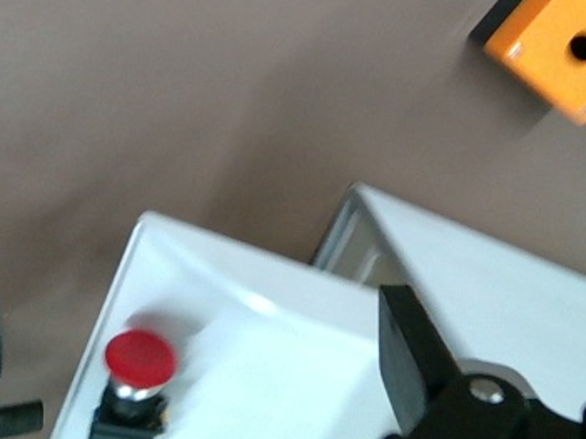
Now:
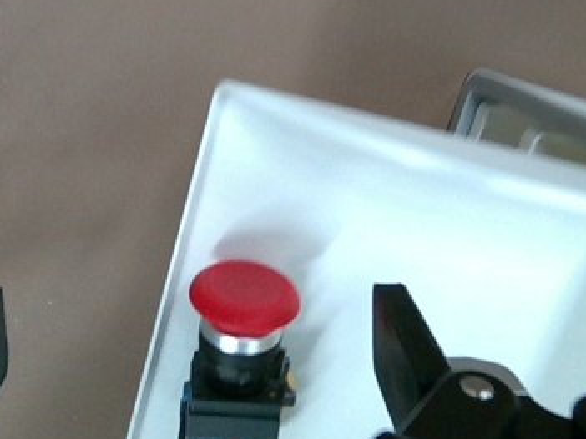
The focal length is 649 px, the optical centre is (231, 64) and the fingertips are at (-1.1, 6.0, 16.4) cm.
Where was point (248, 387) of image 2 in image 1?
[134, 419]
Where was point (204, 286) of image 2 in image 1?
[114, 349]
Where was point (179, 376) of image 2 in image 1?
[92, 402]
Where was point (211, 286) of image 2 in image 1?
[119, 350]
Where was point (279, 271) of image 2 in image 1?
[167, 342]
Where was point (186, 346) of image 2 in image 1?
[99, 383]
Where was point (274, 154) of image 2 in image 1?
[175, 265]
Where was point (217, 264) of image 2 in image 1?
[127, 332]
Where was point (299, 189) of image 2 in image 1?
[189, 289]
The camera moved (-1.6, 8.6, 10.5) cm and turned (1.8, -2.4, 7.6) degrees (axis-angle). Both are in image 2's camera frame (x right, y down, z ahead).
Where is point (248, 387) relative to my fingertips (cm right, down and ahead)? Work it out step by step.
Match in image 1: (134, 419)
Lens distortion: small
Corrected for the turn = (134, 419) rotated by (-1.8, 2.4, -7.6) degrees = (210, 453)
Shift in y = 453 − 387 = 66 px
Pixels from centre = 453 − 64 = 389 px
Depth = (focal length × move down − pixels from centre × move ahead) / shift = (649 × 8.6 − 389 × 10.5) / 66 = (5581.4 − 4084.5) / 66 = 1496.9 / 66 = 22.7 cm
Right of the camera = (x − centre x) × depth / focal length = (248 − 231) × 22.7 / 649 = 0.6 cm
Down from the camera = (y − centre y) × depth / focal length = (387 − 64) × 22.7 / 649 = 11.3 cm
From the fingertips = (right, down, depth) − fingertips = (0.6, 11.3, 22.7) − (-1.1, 6.0, 16.4) = (1.7, 5.3, 6.3) cm
Would the fingertips close on that exact spot? no
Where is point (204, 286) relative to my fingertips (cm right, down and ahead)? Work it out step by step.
Match in image 1: (114, 349)
Lens distortion: small
Corrected for the turn = (114, 349) rotated by (-1.8, 2.4, -7.6) degrees = (181, 383)
Shift in y = 383 − 286 = 97 px
Pixels from centre = 383 − 64 = 319 px
Depth = (focal length × move down − pixels from centre × move ahead) / shift = (649 × 8.6 − 319 × 10.5) / 97 = (5581.4 − 3349.5) / 97 = 2231.9 / 97 = 23.0 cm
Right of the camera = (x − centre x) × depth / focal length = (204 − 231) × 23.0 / 649 = -1.0 cm
Down from the camera = (y − centre y) × depth / focal length = (286 − 64) × 23.0 / 649 = 7.9 cm
From the fingertips = (right, down, depth) − fingertips = (-1.0, 7.9, 23.0) − (-1.1, 6.0, 16.4) = (0.1, 1.9, 6.6) cm
Would the fingertips close on that exact spot? no
